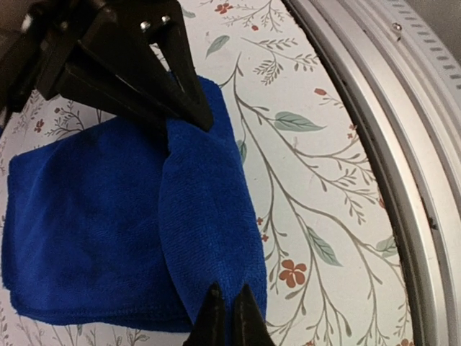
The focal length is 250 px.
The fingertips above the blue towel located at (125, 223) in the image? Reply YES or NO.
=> NO.
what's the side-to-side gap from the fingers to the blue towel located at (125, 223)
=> Left: 0.065 m.
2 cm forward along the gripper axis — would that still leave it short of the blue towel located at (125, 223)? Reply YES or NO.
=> YES.
